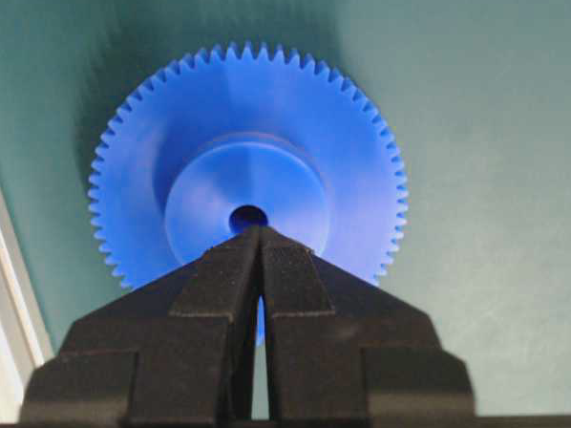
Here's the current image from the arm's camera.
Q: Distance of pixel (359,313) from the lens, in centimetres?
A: The estimated depth of pixel (359,313) from the camera is 9.7 centimetres.
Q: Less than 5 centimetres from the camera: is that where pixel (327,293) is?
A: No.
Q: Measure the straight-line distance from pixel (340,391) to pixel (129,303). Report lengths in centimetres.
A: Going straight from pixel (340,391) to pixel (129,303) covers 4.2 centimetres.
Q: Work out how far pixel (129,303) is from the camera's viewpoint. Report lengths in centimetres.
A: The depth of pixel (129,303) is 10.6 centimetres.
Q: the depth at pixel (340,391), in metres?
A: The estimated depth of pixel (340,391) from the camera is 0.084 metres.
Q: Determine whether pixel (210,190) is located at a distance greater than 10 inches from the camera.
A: No.
